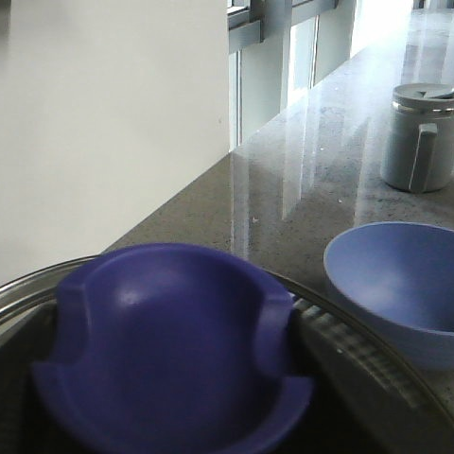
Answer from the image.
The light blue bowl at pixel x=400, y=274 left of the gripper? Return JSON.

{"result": false}

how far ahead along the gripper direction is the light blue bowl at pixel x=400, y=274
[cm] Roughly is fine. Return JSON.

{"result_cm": 28}

